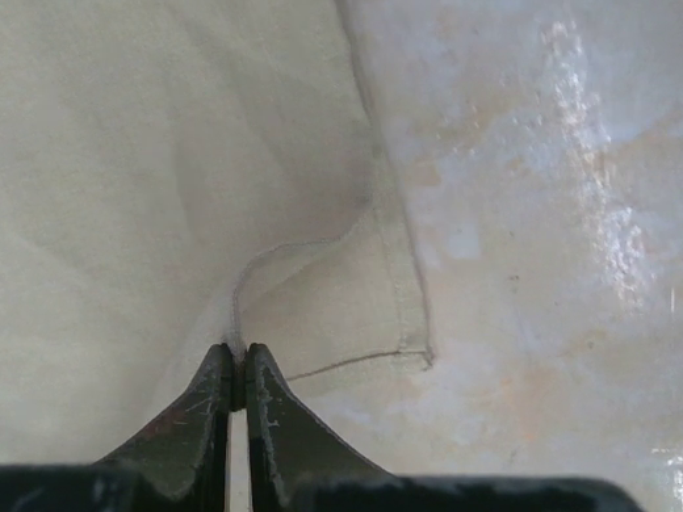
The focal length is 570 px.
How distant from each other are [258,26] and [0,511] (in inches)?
7.54

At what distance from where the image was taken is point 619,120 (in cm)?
19.1

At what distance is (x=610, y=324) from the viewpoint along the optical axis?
21.3cm

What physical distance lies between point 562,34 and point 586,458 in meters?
0.156

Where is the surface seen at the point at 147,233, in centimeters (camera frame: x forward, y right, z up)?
(22.8, -8.1, 1.0)

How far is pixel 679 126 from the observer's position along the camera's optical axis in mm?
190

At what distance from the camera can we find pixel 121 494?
1.22 inches

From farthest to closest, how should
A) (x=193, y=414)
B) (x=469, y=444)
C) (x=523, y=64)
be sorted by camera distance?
(x=469, y=444) → (x=523, y=64) → (x=193, y=414)

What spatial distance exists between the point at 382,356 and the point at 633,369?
88 millimetres

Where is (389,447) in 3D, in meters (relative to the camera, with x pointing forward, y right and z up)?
(0.244, 0.020, -0.082)

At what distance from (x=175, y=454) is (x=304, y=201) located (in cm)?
14.7

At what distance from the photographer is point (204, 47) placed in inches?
7.89

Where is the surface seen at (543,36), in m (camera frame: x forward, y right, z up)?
(0.186, 0.061, 0.067)

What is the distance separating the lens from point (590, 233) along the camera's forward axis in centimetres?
20.4

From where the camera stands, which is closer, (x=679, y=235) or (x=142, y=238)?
(x=679, y=235)

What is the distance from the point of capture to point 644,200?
0.650 feet

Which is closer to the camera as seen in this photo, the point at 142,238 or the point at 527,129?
the point at 527,129

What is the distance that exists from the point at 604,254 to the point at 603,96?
0.052 m

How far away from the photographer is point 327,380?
23.8 cm

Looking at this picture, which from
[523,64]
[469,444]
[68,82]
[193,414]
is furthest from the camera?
[469,444]

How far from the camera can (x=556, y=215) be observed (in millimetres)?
203

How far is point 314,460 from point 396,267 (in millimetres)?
146
